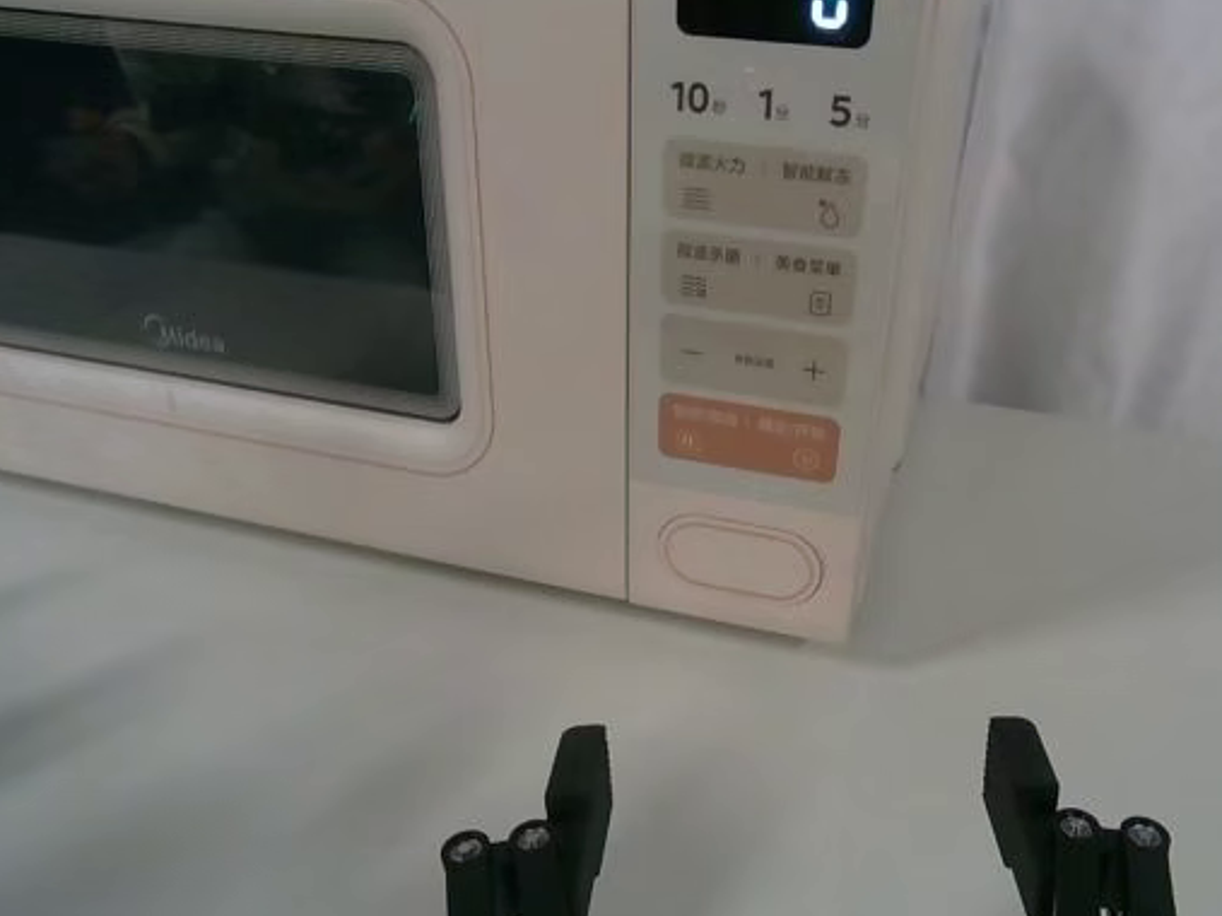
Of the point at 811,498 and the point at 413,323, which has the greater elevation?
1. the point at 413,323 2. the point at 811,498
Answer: 1.
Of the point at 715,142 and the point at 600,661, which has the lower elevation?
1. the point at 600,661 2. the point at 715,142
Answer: 1.
